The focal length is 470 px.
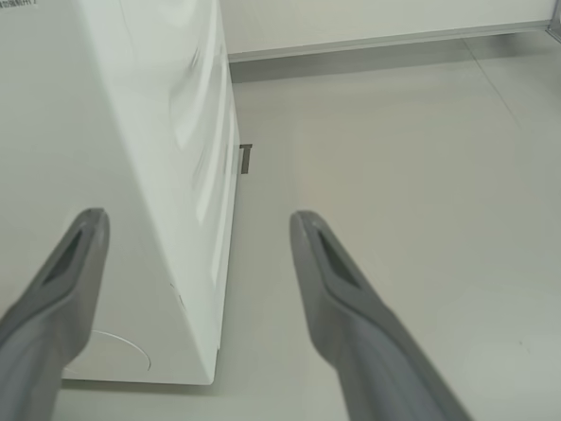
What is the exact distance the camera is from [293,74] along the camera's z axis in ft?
3.131

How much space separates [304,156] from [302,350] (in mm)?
336

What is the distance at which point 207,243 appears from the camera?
457mm

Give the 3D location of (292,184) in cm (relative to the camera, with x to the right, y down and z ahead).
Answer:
(1.6, -4.0, 71.4)

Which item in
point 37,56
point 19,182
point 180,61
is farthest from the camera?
point 180,61

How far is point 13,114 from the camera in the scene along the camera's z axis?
0.762ft

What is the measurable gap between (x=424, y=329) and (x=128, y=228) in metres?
0.364

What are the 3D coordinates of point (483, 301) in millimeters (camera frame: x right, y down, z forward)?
(215, 97, 564)

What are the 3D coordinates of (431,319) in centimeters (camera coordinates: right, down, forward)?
(15.7, 11.5, 54.9)

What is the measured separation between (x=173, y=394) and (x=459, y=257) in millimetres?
368

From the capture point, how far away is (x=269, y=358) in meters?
0.516

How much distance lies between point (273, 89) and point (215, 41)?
38.9 centimetres

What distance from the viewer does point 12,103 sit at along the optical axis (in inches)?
8.94

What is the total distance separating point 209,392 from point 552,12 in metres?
0.862

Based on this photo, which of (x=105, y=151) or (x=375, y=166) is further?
(x=375, y=166)

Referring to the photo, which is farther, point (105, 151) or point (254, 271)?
point (254, 271)

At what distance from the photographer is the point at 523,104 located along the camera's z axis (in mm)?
826

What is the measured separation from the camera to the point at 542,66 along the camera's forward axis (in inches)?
35.64

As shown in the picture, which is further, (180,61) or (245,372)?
(245,372)

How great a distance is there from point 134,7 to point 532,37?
943mm

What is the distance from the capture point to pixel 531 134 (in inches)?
30.23

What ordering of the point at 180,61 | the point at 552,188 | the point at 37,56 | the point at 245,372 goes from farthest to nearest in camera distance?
the point at 552,188 > the point at 245,372 > the point at 180,61 > the point at 37,56

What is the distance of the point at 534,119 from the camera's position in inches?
31.27
